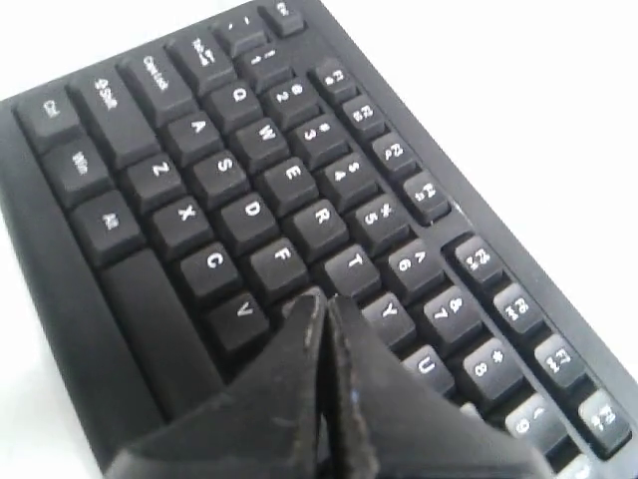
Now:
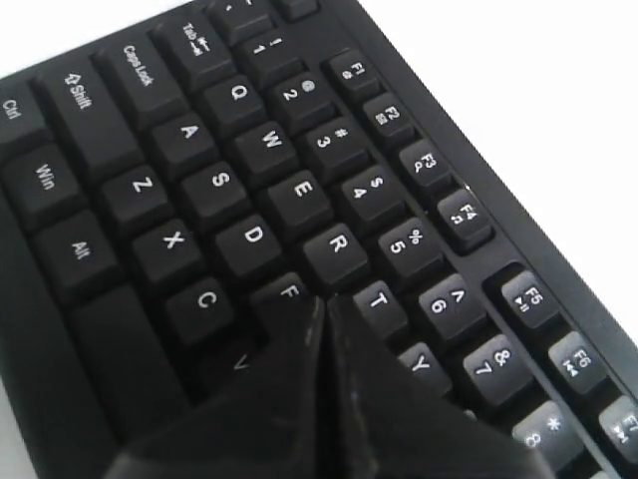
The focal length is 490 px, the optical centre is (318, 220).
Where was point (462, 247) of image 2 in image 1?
[424, 220]
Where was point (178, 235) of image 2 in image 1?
[191, 208]
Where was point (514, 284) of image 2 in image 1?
[466, 247]
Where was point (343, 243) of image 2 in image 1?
[326, 216]
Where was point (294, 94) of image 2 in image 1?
[285, 96]
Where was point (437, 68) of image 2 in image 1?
[407, 77]
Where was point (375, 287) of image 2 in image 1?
[352, 251]
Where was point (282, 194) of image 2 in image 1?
[276, 176]
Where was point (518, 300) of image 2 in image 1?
[469, 260]
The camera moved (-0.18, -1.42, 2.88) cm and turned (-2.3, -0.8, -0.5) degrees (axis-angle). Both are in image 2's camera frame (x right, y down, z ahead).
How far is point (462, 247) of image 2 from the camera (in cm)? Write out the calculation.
Match in image 1: (424, 220)
Lens distortion: small
Corrected for the turn = (424, 220) rotated by (2.3, 0.8, 0.5) degrees = (431, 201)
Shift in y = 201 − 247 = -46 px
Pixels from centre = 201 − 220 = -19 px
Depth = (focal length × move down − pixels from centre × move ahead) / shift = (490 × (-1.42) − (-19) × 2.88) / (-46) = (-695.8 − (-54.72)) / (-46) = -641.08 / (-46) = 13.9 cm
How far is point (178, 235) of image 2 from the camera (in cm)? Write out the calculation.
Match in image 1: (191, 208)
Lens distortion: small
Corrected for the turn = (191, 208) rotated by (2.3, 0.8, 0.5) degrees = (198, 187)
Shift in y = 187 − 235 = -48 px
Pixels from centre = 187 − 220 = -33 px
Depth = (focal length × move down − pixels from centre × move ahead) / shift = (490 × (-1.42) − (-33) × 2.88) / (-48) = (-695.8 − (-95.04)) / (-48) = -600.76 / (-48) = 12.5 cm
